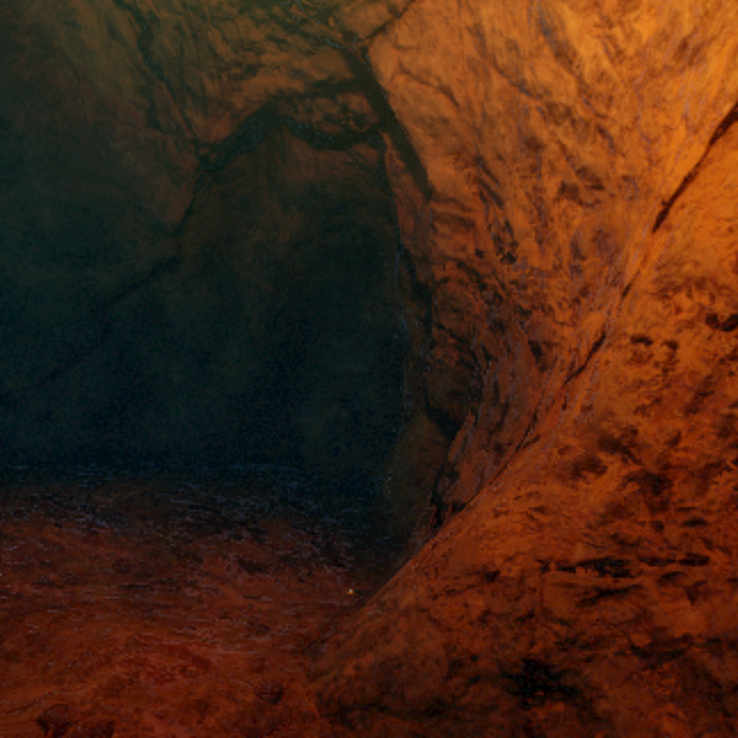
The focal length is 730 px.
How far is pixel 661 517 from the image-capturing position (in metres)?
2.55

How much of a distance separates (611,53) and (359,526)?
12.6 feet

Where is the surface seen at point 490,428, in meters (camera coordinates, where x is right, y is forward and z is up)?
(0.76, 4.83, -0.41)

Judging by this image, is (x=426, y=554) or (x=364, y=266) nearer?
(x=426, y=554)

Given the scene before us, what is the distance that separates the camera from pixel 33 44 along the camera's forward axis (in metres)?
6.77

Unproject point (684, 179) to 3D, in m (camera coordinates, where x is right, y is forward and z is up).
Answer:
(1.11, 2.85, 0.66)

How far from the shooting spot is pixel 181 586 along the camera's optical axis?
13.0 feet

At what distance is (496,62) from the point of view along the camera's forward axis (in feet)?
16.2

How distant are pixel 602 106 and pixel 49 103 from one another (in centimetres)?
538

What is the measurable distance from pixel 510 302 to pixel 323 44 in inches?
105

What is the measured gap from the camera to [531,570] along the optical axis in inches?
105

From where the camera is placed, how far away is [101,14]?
6.50 metres

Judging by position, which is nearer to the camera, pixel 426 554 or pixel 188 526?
pixel 426 554

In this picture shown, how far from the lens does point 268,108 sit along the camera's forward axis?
22.4 feet

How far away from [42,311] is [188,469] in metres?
2.29

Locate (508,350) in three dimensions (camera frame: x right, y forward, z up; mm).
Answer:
(907, 5066, 91)

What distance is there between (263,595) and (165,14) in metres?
4.92

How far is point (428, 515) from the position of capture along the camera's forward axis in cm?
495

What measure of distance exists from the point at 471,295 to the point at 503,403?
1.14m

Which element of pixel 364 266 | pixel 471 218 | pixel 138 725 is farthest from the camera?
pixel 364 266

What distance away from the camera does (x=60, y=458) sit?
690 cm

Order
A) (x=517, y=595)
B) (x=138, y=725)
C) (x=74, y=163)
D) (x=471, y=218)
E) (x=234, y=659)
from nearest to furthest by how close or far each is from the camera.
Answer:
(x=138, y=725) < (x=517, y=595) < (x=234, y=659) < (x=471, y=218) < (x=74, y=163)

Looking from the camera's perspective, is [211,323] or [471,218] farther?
[211,323]
